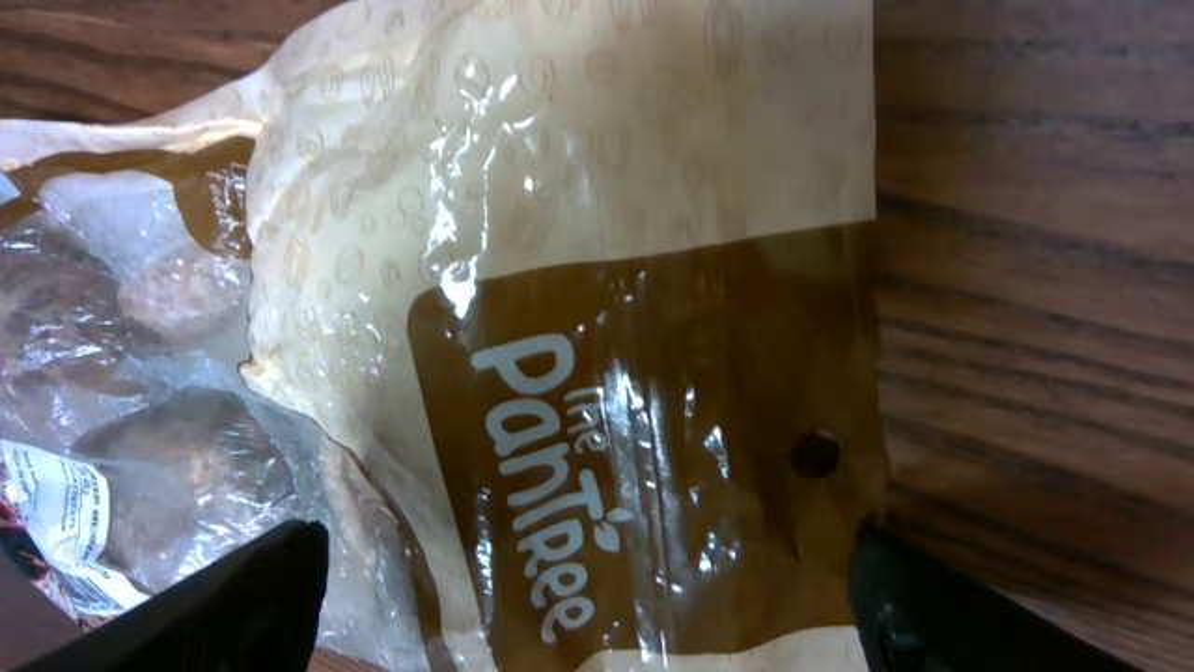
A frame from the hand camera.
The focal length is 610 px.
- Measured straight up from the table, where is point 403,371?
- roughly 31 mm
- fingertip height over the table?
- roughly 20 mm
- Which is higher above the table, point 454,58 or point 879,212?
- point 454,58
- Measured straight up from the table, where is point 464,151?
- roughly 26 mm
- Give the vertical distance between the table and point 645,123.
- roughly 16 mm
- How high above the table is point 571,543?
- roughly 24 mm
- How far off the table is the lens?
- roughly 92 mm
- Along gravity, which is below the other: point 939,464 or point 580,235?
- point 939,464
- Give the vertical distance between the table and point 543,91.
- roughly 20 mm
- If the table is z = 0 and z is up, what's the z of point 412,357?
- roughly 31 mm
